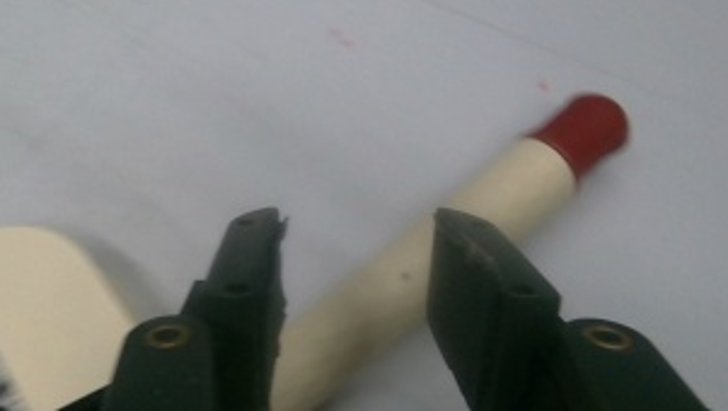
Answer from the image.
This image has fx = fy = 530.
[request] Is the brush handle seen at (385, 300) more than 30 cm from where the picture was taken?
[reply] no
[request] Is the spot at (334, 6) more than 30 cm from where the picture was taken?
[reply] no
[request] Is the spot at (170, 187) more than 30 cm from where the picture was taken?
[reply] no
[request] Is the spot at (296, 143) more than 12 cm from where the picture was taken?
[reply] yes
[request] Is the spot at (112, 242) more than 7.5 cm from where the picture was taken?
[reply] yes
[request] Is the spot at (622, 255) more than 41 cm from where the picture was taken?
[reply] no
